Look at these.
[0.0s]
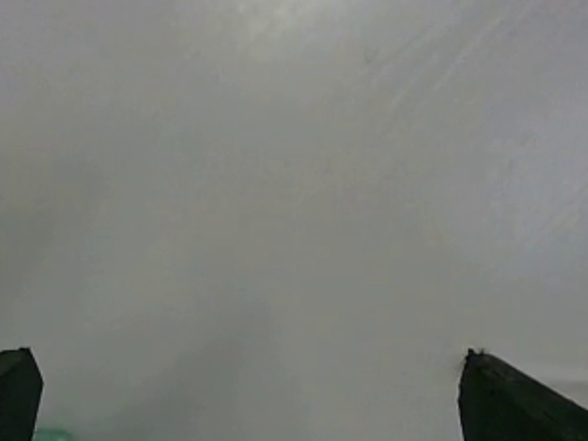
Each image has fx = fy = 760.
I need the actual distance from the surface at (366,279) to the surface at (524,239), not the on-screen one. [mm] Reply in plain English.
The distance is about 65 millimetres.
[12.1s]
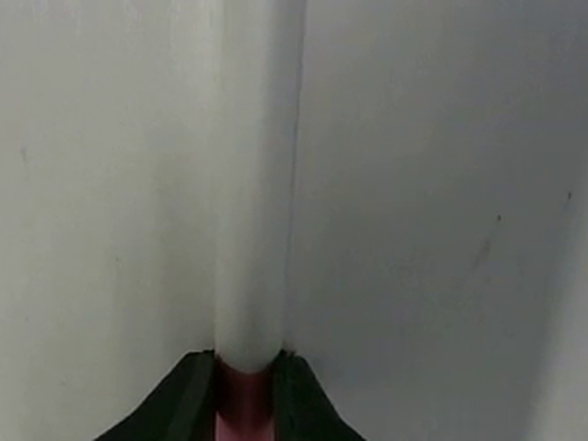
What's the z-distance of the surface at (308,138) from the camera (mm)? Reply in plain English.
The camera is 130 millimetres from the surface at (308,138).
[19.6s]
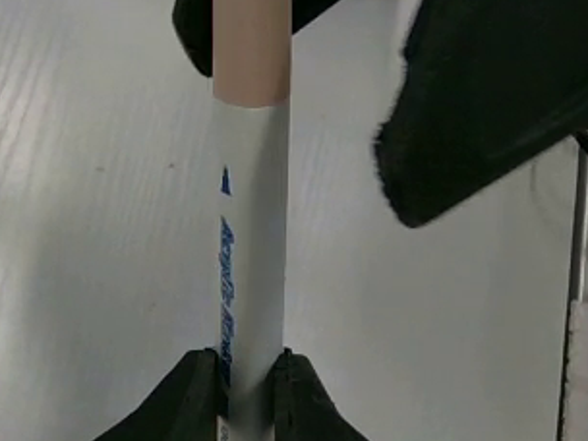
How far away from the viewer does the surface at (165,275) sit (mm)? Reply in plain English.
Estimated at 327 millimetres.
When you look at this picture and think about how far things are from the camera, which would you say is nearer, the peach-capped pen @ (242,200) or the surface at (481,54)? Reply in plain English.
The surface at (481,54) is closer.
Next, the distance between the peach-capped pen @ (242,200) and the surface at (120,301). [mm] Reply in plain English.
~204 millimetres
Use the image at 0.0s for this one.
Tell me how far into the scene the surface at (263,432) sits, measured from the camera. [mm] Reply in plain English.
Maybe 293 millimetres.
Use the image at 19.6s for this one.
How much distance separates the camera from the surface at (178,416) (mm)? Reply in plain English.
I'd say 105 millimetres.
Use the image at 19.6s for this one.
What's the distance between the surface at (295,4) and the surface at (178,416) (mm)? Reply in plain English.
approx 74 millimetres
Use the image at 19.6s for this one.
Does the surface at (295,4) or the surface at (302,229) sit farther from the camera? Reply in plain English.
That would be the surface at (302,229).
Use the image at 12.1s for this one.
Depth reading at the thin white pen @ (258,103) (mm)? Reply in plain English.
That's 124 millimetres.
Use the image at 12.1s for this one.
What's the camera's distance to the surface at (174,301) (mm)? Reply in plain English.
Around 142 millimetres.
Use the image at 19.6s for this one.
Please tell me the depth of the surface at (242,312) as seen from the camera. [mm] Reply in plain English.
Depth: 132 millimetres.
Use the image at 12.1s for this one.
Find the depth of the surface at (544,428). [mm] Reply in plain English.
Roughly 144 millimetres.
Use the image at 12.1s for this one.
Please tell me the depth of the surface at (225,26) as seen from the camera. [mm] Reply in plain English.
Estimated at 123 millimetres.
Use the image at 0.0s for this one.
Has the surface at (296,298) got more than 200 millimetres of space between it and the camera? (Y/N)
Y
